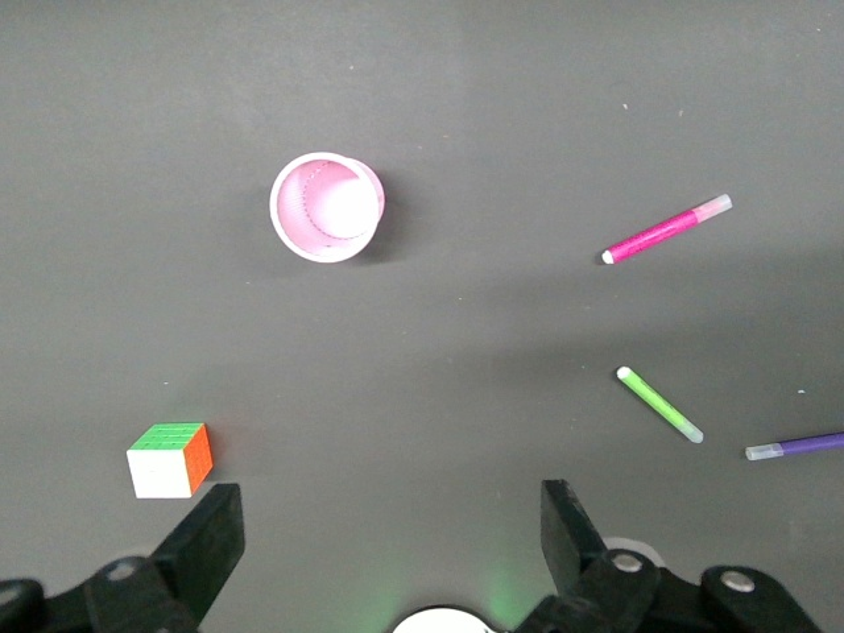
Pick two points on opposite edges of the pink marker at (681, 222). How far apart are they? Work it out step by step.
Actual span: about 13.7 cm
Edge pixels: (603, 260), (729, 200)
Apparent span = sqrt((729 - 603)^2 + (260 - 200)^2) = 140 px
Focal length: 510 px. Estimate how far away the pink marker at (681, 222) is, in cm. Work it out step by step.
Depth = focal length * actual span / apparent span = 510 * 13.7 / 140 = 49.9 cm
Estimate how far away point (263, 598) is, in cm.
67.2
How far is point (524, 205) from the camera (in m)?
0.516
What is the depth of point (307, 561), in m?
0.653
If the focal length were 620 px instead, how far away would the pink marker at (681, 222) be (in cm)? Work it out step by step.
Depth = focal length * actual span / apparent span = 620 * 13.7 / 140 = 60.7 cm
